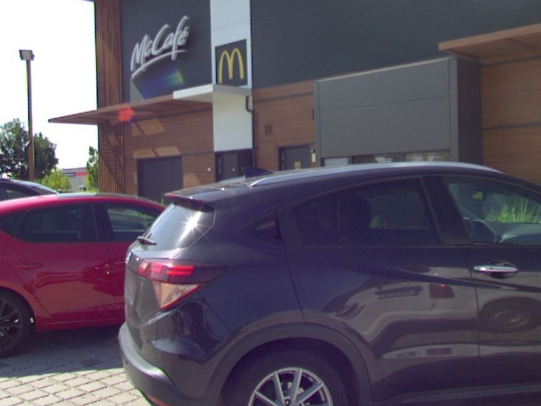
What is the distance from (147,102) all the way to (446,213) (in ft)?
64.0

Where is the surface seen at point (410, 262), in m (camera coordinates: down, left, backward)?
(0.30, -0.72, -3.56)

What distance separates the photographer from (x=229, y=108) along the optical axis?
1966cm

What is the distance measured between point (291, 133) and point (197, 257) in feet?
48.9

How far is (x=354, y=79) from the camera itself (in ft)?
50.7

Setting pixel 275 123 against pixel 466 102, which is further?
pixel 275 123

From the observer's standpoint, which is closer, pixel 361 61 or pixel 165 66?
pixel 361 61

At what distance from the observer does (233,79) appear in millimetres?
19492

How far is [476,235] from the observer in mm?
3757

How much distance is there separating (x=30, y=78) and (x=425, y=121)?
12883 mm

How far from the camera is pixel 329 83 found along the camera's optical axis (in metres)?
15.9

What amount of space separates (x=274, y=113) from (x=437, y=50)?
4.84 meters

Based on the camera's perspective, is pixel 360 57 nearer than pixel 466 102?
No

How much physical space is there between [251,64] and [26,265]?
14226mm

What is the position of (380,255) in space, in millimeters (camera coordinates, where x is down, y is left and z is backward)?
(268, -567, -3560)

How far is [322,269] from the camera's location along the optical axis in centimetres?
351

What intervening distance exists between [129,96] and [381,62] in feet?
33.1

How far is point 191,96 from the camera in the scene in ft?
60.3

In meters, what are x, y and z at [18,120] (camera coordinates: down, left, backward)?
(-7.68, 24.08, -60.11)

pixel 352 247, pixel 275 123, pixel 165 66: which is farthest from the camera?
pixel 165 66

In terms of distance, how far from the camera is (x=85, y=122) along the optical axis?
2354 cm

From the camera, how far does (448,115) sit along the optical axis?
1407cm

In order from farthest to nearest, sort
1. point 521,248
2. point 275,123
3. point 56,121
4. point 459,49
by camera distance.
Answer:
point 56,121 > point 275,123 > point 459,49 > point 521,248
